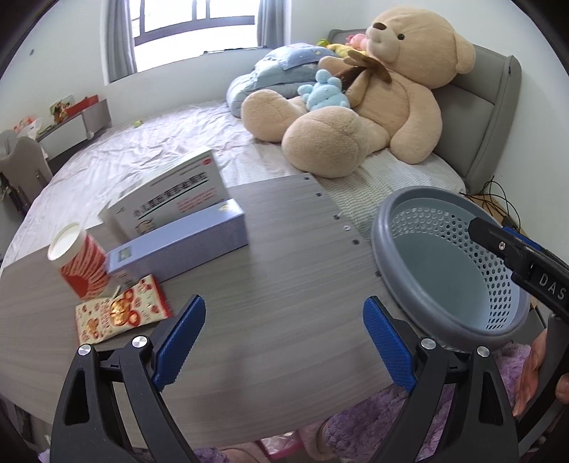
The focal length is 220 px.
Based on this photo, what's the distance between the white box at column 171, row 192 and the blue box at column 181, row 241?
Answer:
5 centimeters.
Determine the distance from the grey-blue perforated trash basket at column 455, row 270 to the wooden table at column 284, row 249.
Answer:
34 centimeters.
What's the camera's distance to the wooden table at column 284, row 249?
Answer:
24 centimeters.
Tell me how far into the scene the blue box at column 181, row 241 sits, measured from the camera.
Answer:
19 centimeters.
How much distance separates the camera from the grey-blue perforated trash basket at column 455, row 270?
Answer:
32 centimeters.
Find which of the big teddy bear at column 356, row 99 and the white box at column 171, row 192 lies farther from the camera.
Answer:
The big teddy bear.
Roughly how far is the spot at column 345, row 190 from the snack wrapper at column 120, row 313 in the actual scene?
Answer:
50 centimeters.
